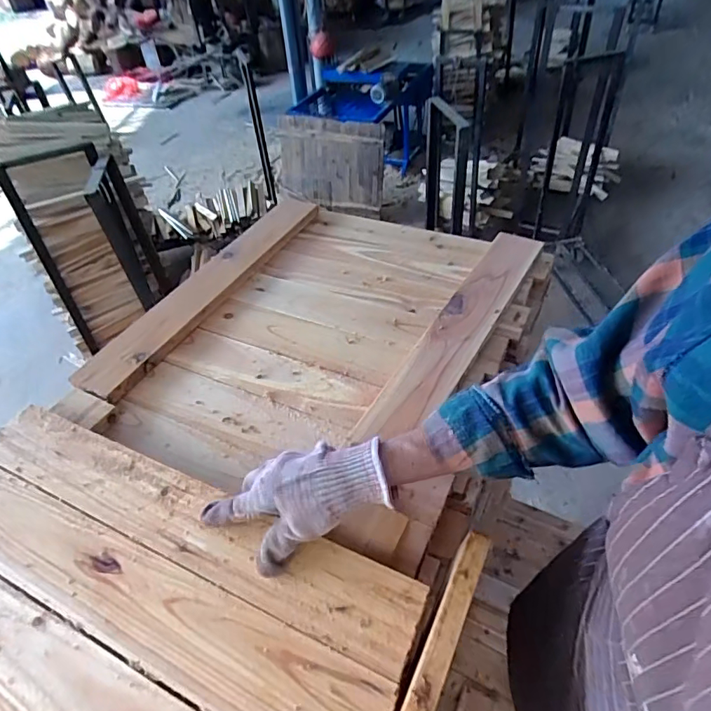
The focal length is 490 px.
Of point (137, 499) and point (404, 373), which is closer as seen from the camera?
point (137, 499)

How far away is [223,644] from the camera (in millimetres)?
369

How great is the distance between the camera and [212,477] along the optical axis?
52.1cm

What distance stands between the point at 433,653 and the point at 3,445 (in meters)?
0.48

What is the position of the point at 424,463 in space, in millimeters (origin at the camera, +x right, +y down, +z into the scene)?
(57, 88, 402)

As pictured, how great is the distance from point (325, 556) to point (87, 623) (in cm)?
19.4

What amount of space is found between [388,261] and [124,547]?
553mm

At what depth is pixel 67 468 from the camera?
0.49 metres

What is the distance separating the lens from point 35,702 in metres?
0.35

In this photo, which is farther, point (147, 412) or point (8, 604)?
point (147, 412)

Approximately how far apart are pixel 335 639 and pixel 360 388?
29.3cm

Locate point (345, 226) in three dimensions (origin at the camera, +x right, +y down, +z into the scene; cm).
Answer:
(-1.9, -23.3, 87.7)

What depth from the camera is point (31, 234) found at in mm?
2427

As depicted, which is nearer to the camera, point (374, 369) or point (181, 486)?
point (181, 486)

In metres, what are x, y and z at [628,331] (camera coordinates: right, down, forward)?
(0.179, -0.016, 0.320)

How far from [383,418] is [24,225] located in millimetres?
2573

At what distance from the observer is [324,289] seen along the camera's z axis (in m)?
0.76

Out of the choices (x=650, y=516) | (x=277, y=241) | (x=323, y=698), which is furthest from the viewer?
(x=277, y=241)

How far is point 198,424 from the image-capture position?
575mm

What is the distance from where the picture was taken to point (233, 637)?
372 millimetres

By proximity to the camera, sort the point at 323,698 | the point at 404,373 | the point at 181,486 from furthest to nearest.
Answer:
the point at 404,373, the point at 181,486, the point at 323,698

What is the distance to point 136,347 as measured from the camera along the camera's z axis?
2.163ft

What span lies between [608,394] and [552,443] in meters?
0.08
